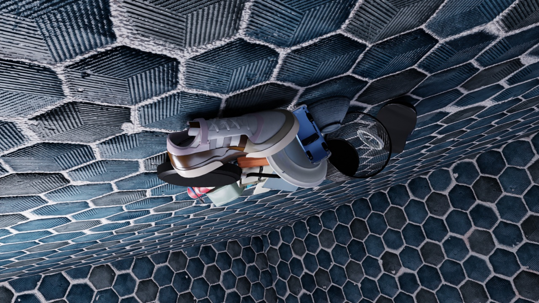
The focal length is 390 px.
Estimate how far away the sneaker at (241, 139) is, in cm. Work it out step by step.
Edge pixels: (168, 156), (296, 119)
Physical size across the line of sight ≈ 28.5 cm
Size in the image = √((296 - 168)² + (156 - 119)²) = 133 px
Distance = focal length × physical size / size in the image = 390 × 28.5 / 133 = 83.6 cm
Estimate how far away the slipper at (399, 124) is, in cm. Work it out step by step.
Edge pixels: (396, 100), (396, 154)
Physical size across the line of sight ≈ 15.8 cm
Size in the image = 154 - 100 = 54 px
Distance = focal length × physical size / size in the image = 390 × 15.8 / 54 = 114.1 cm
